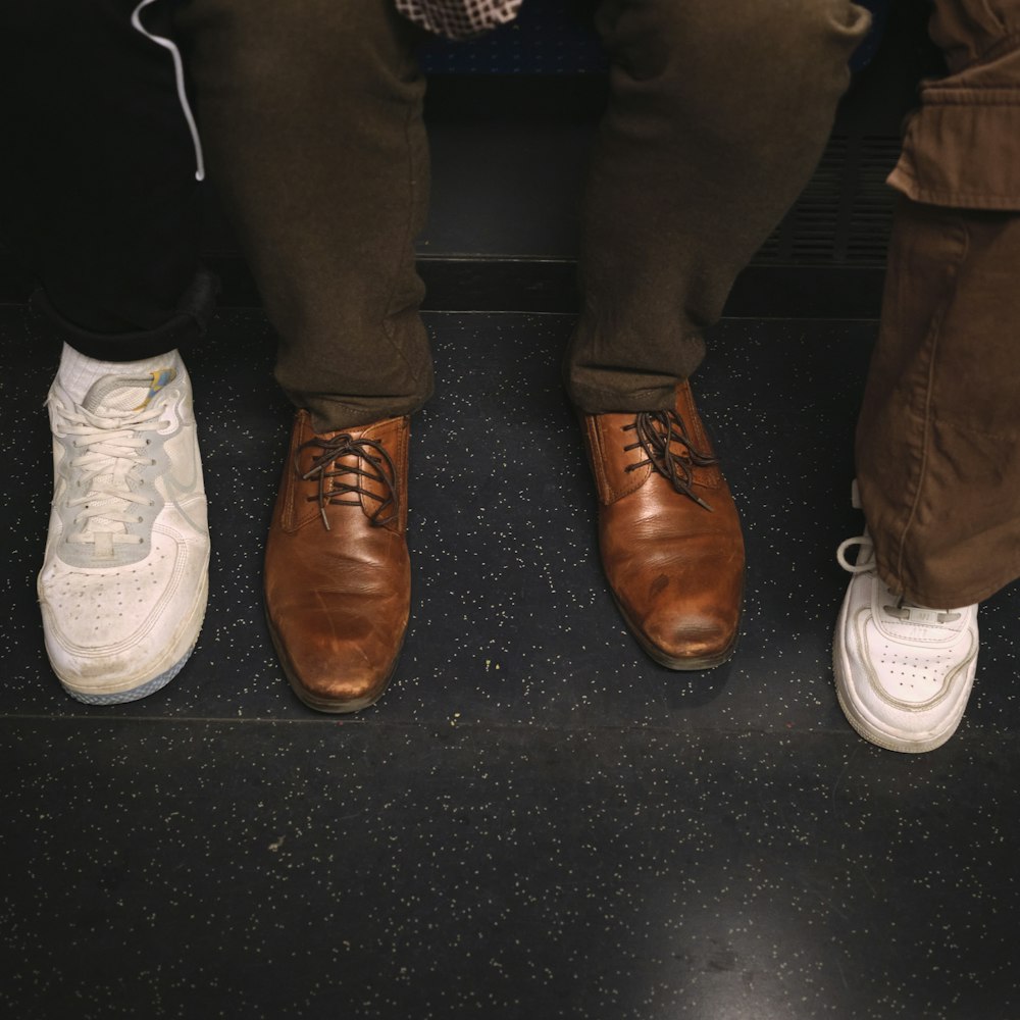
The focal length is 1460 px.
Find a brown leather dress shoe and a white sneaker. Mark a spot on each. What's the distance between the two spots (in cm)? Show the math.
Brown leather dress shoe: at (341, 562), depth ≈ 104.5 cm
White sneaker: at (123, 534), depth ≈ 104.5 cm
Difference in the image plane ≈ 15.6 cm
Depth difference = 104.5 − 104.5 = 0.0 cm
Distance = √(difference in the image plane² + depth difference²) = √(15.6² + 0.0²) = 15.6 cm
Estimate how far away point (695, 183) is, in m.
0.92
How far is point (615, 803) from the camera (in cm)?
99.7
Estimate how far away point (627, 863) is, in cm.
97.5
